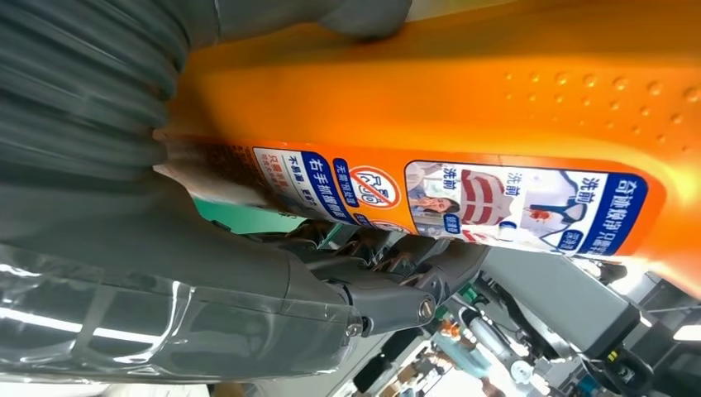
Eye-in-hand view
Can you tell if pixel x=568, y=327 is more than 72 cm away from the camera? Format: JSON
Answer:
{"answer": true}
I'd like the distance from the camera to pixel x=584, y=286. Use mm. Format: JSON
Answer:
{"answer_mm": 1210}
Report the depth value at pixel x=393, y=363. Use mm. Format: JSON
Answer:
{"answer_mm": 2201}
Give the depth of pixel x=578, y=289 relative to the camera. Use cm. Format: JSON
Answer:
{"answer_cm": 121.1}
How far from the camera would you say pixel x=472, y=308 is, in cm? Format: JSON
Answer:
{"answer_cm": 156.0}
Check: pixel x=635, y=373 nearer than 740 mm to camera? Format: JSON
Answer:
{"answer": false}
